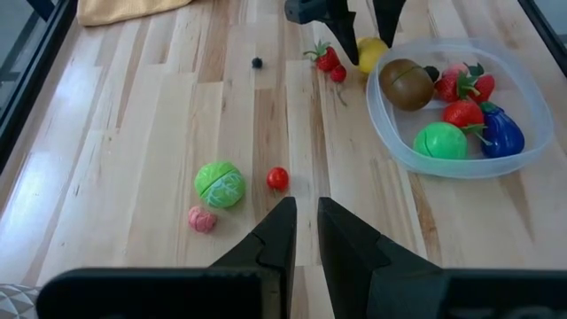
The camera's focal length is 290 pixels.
Query: Is a finger opening of 100 millimeters wide enough for the kiwi? Yes or no?
Result: Yes
Query: To be placed on the green ball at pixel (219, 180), does the tupperware have to go down or up in the frame?
Result: Down
Query: Hey, how would you shift the kiwi at pixel (406, 83) so it ends up where the tupperware at pixel (439, 52) is? Use the camera's left/right, up/down and forward/back. A rough figure will do.
Result: 76 millimeters right, 62 millimeters up, 70 millimeters forward
Query: Direction check: does moving the green ball to the tupperware mean going left or right in the image?
Result: Right
Query: If the green ball were slid to the dark berry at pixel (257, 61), which way would it move in the image, down or up?
Result: Up
Query: If the robot picked up the eggplant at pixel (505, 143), would it need to carry it left or right to reach the kiwi?
Result: Left
Query: Is the dark berry to the left or right of the tupperware in the image?
Result: Left
Query: To place the dark berry at the eggplant, would a person move it down or up in the picture?
Result: Down
